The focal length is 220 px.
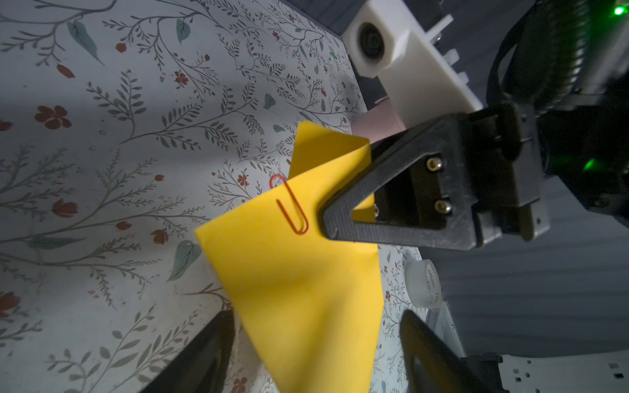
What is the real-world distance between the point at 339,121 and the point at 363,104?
0.188 metres

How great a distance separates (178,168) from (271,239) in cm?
15.9

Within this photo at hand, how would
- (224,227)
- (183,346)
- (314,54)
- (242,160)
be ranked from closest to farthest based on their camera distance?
(224,227)
(183,346)
(242,160)
(314,54)

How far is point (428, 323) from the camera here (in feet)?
1.735

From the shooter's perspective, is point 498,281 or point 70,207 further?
point 498,281

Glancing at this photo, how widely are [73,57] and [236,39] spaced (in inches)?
7.45

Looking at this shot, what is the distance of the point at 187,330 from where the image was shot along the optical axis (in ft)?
0.573

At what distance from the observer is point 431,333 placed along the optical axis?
0.257 feet

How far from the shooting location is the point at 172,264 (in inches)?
7.04

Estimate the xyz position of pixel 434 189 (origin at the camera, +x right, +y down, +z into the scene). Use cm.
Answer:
(6.4, -0.3, 11.7)

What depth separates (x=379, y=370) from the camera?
0.341m

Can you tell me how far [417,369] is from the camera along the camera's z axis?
81 millimetres

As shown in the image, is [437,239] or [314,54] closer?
[437,239]

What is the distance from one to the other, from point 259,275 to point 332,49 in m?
0.599

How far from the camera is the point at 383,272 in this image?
0.437 meters

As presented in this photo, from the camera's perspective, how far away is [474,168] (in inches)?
4.62

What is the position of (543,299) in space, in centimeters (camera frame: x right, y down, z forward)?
(57.2, 24.1, 54.8)

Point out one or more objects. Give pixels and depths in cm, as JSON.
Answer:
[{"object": "red-orange paperclip", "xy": [289, 203], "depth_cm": 9.7}]
